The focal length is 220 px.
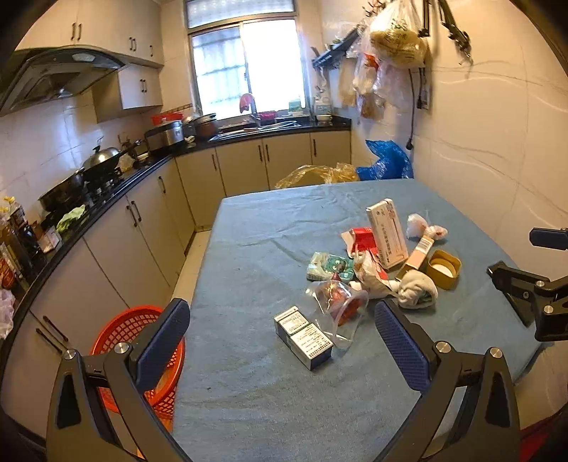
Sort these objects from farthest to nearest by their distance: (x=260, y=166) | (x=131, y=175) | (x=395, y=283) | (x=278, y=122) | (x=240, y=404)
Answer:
1. (x=278, y=122)
2. (x=260, y=166)
3. (x=131, y=175)
4. (x=395, y=283)
5. (x=240, y=404)

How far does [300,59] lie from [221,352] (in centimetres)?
239.6

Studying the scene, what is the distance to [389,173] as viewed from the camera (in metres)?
0.87

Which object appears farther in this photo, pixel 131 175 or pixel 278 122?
pixel 278 122

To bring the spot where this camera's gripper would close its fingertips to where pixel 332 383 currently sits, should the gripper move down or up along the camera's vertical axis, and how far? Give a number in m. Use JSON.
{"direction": "down", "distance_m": 0.138}

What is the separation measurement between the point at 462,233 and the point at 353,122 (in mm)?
1345

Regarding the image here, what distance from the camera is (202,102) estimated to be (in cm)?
184.2

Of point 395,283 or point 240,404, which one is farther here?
point 395,283

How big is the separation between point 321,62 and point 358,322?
1.93m

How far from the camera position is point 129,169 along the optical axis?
4.275 ft

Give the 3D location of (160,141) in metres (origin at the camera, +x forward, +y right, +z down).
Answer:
(1.406, -0.957, -0.747)

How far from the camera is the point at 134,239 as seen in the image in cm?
96.3

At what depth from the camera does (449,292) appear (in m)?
0.29

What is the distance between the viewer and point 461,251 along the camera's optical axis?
1.180 feet

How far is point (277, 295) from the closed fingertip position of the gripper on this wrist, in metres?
0.22

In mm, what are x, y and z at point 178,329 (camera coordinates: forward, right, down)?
(89, -50, 44)

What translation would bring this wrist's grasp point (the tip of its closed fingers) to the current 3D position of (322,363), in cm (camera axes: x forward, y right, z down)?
(10.4, 5.0, 12.2)

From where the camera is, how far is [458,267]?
302mm

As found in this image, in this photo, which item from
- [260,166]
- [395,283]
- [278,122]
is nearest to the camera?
[395,283]

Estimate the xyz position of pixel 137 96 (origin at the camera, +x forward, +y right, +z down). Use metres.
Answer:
(1.214, -1.186, -1.148)

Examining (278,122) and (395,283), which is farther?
(278,122)

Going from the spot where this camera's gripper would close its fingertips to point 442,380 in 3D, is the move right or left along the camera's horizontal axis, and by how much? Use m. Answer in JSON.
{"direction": "right", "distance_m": 0.052}

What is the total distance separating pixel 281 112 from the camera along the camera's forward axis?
6.360 feet

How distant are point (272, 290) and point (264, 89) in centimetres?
213.8

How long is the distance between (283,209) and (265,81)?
6.229 feet

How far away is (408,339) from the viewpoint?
0.230ft

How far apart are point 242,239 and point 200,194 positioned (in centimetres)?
143.4
